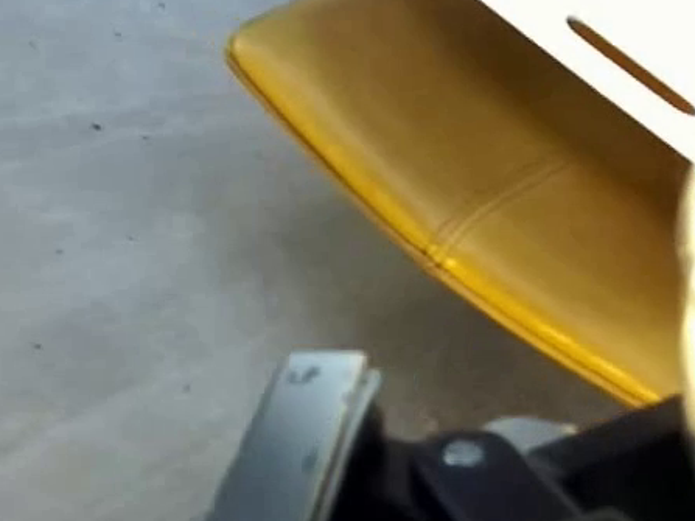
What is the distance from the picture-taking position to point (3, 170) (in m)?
0.72

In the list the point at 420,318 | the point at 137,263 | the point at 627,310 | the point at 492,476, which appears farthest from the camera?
the point at 420,318

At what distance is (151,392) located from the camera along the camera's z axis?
0.66 metres

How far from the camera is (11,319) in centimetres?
64.6

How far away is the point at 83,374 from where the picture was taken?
64.4 centimetres

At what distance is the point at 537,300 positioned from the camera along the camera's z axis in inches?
22.67

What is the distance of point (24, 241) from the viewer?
687mm

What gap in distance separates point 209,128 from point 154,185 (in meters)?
0.09

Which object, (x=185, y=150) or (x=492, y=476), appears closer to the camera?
(x=492, y=476)

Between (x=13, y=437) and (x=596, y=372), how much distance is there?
0.944ft

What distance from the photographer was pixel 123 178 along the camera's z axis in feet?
2.50

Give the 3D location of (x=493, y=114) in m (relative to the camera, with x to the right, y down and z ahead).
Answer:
(0.086, -0.087, 0.673)

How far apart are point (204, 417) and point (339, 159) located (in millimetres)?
168

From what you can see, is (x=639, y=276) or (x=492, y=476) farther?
(x=639, y=276)

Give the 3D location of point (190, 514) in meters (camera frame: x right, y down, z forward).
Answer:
(-0.079, 0.131, 0.617)

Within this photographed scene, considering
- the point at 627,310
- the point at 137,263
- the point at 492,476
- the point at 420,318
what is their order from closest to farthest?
the point at 492,476 < the point at 627,310 < the point at 137,263 < the point at 420,318

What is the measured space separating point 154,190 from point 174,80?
12.0 centimetres

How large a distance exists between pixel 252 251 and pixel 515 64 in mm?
214

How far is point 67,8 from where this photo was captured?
84.6cm

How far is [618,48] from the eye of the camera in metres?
0.69

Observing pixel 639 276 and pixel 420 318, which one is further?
pixel 420 318

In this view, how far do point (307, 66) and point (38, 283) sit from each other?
191mm

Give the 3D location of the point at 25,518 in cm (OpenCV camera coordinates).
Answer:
(-14.7, 12.1, 57.3)
